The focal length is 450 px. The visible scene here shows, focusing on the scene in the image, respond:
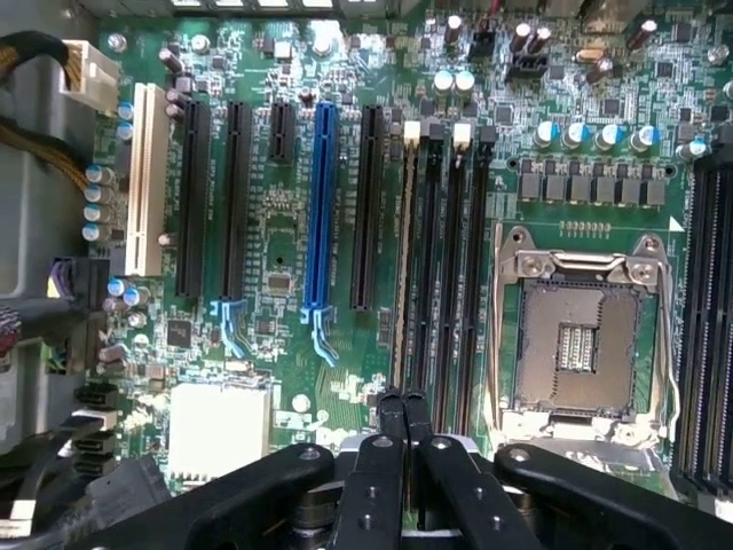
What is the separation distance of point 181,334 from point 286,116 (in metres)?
0.113

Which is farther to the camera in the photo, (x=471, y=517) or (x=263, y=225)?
(x=263, y=225)

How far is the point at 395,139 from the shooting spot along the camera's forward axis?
20.3cm

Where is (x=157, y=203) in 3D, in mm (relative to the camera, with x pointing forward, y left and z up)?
(207, 96, 35)

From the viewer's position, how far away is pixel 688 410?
7.52 inches

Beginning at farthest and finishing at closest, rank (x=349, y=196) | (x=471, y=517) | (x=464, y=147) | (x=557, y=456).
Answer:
(x=349, y=196), (x=464, y=147), (x=557, y=456), (x=471, y=517)

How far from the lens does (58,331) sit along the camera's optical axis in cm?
16.2

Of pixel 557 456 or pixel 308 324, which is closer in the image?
pixel 557 456

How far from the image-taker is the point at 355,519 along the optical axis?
76 millimetres

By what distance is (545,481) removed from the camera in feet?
0.308

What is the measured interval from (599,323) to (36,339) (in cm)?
24.7

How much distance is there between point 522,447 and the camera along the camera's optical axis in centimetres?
10.8

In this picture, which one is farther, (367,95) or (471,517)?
(367,95)

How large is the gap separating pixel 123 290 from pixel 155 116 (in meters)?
0.081

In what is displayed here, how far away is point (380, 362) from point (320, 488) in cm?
10.9

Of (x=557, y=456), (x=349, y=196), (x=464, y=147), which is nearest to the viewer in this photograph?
(x=557, y=456)

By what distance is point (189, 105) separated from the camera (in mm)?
201

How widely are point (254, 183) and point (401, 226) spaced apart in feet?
0.234

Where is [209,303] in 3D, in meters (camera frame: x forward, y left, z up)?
(0.213, 0.074, -0.011)

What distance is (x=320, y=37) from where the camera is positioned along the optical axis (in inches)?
8.06

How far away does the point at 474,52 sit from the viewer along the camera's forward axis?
193mm

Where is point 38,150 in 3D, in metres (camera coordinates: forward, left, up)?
(0.188, 0.138, 0.055)

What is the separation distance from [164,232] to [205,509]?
161 millimetres
